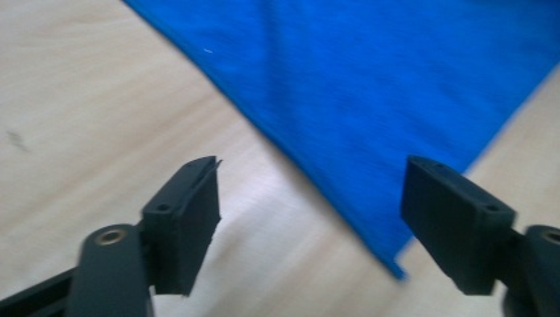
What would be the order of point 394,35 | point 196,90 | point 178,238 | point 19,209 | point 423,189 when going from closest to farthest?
point 178,238 < point 423,189 < point 19,209 < point 196,90 < point 394,35

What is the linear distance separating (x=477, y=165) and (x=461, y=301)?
0.076 meters

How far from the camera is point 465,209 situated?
0.234ft

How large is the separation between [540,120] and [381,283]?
157mm

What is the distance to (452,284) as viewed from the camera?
0.134 metres

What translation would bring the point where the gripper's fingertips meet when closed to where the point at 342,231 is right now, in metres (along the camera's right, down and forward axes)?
(0.020, 0.030, 0.027)

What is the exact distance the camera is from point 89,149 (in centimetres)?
14.6

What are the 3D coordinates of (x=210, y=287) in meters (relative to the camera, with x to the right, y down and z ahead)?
(-0.030, 0.056, 0.124)

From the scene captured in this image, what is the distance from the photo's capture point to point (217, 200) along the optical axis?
0.306ft

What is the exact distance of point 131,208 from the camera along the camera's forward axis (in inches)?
5.31

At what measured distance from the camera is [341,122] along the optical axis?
0.547 ft

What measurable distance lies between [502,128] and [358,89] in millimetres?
94

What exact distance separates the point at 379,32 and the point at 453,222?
0.171m

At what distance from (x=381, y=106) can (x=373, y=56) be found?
42 millimetres

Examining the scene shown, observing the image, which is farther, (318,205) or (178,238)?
(318,205)

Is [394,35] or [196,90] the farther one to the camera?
[394,35]

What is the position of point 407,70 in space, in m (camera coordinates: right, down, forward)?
(0.086, -0.059, 0.191)

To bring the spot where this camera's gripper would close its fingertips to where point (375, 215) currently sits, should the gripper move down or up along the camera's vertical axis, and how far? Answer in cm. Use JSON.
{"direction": "down", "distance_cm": 2.3}

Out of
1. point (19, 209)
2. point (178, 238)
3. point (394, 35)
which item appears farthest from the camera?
point (394, 35)

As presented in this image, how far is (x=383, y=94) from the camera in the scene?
18.0 centimetres

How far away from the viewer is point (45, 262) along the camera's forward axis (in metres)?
0.121

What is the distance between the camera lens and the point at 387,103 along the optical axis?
176mm

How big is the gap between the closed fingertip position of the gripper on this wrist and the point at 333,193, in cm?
4.0

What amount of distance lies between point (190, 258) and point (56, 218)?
9.8 cm

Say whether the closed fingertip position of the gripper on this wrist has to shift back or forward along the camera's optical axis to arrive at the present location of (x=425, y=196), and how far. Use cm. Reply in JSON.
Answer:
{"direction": "back", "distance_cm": 2.4}

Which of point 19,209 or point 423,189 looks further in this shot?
point 19,209

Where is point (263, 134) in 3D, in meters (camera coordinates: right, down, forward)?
(-0.009, -0.013, 0.160)
